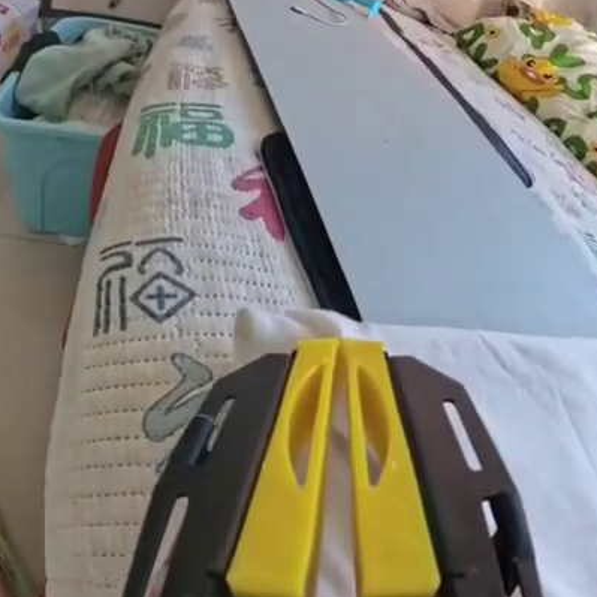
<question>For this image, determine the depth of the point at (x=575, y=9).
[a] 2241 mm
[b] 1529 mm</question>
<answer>a</answer>
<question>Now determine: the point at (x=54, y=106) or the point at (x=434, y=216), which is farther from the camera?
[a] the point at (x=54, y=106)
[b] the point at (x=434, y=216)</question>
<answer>a</answer>
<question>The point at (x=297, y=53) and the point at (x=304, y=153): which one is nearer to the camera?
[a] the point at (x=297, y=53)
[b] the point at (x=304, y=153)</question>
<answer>b</answer>
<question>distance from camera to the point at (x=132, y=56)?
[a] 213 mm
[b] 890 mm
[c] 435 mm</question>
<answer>b</answer>
